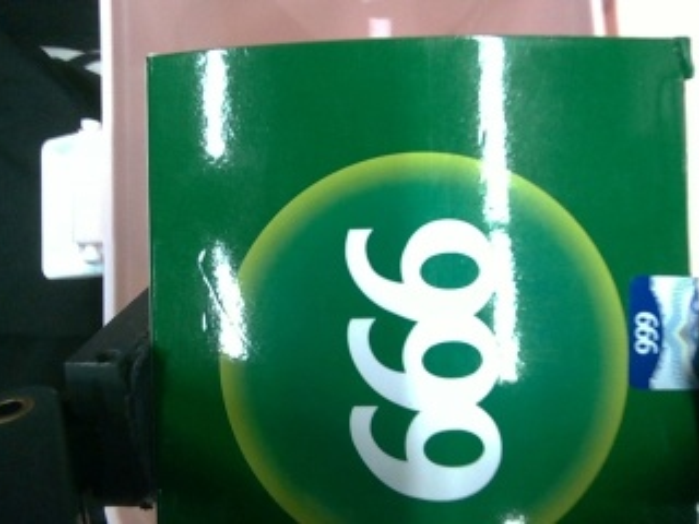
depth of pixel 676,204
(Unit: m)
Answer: Approximately 0.065 m.
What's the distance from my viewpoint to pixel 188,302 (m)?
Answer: Somewhere near 0.067 m.
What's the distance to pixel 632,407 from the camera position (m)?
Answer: 0.065 m or so.
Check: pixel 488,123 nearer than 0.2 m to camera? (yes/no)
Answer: Yes
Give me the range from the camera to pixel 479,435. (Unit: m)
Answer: Roughly 0.065 m from the viewpoint.
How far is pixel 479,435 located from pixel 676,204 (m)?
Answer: My estimate is 0.042 m.
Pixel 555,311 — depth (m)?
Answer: The depth is 0.065 m.
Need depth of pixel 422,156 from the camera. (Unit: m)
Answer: I'd say 0.064 m.
